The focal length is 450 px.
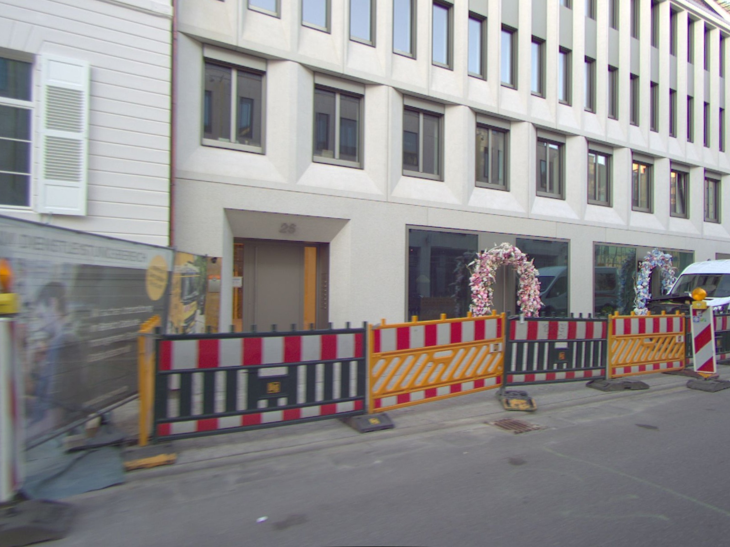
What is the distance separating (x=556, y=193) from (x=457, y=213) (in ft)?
15.6

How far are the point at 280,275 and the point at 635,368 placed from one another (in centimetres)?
833

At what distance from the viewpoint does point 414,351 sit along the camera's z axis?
5294 millimetres

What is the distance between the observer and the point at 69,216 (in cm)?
835

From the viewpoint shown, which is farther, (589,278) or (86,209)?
(589,278)

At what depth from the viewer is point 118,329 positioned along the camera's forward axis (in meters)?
5.10

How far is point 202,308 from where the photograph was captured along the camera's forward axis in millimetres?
9683

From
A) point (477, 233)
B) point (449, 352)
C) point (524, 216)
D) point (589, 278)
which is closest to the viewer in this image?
point (449, 352)

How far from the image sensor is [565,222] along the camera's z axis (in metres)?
15.1

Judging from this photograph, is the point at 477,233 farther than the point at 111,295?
Yes

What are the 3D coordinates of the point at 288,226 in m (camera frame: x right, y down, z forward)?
(-1.87, -1.09, 11.02)

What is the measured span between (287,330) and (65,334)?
1.99m

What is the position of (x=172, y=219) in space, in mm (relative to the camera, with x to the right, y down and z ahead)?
(-4034, -1089, 9581)

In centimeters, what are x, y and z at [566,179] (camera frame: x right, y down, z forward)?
(701, -313, 1541)

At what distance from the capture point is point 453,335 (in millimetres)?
5589

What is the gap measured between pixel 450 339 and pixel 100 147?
24.2ft

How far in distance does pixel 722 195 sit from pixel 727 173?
982 mm

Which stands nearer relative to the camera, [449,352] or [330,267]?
[449,352]

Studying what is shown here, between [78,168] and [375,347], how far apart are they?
671cm

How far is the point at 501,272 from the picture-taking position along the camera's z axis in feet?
45.9

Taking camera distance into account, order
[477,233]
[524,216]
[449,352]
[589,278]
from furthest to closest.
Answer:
[589,278], [524,216], [477,233], [449,352]

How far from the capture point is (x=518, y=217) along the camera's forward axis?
1410cm

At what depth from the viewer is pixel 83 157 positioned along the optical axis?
841cm
